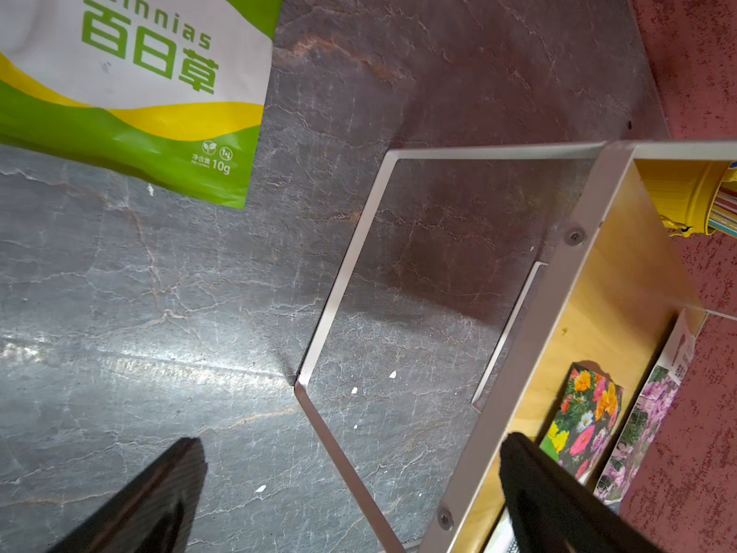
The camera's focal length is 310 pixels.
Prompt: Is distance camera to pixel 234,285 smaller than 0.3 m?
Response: Yes.

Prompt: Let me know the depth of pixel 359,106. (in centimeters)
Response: Roughly 22.8 cm.

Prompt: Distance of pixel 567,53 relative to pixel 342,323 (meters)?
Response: Roughly 0.358 m.

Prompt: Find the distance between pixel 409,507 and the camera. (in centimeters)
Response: Roughly 43.1 cm.

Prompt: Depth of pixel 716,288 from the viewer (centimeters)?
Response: Roughly 65.2 cm.

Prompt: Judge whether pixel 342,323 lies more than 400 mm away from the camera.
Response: No.

